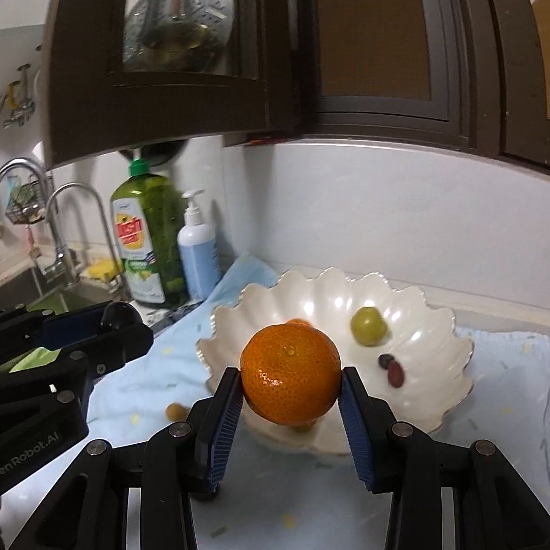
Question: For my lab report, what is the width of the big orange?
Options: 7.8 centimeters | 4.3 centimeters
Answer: 4.3 centimeters

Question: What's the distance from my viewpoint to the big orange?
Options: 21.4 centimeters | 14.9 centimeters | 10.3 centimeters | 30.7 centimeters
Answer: 10.3 centimeters

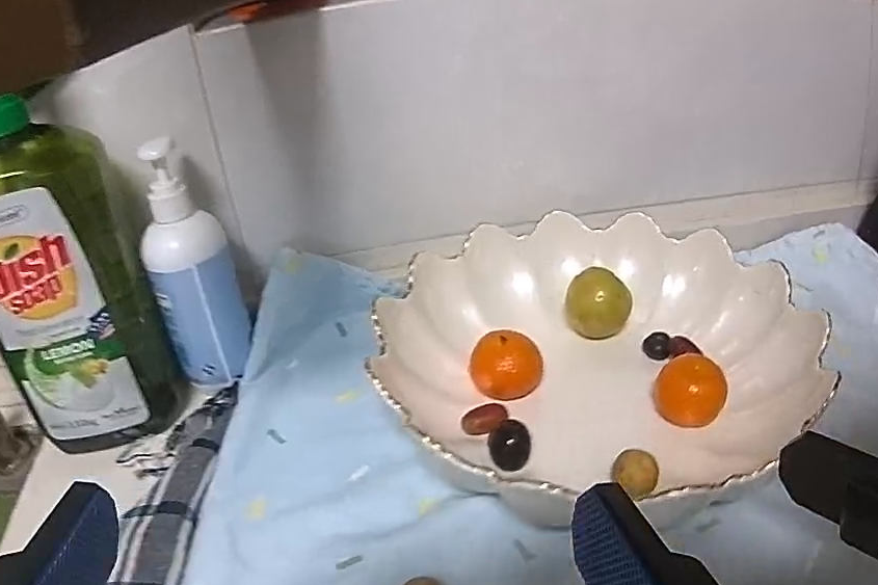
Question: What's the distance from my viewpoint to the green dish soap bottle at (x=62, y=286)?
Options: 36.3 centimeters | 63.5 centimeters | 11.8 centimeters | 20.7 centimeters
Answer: 36.3 centimeters

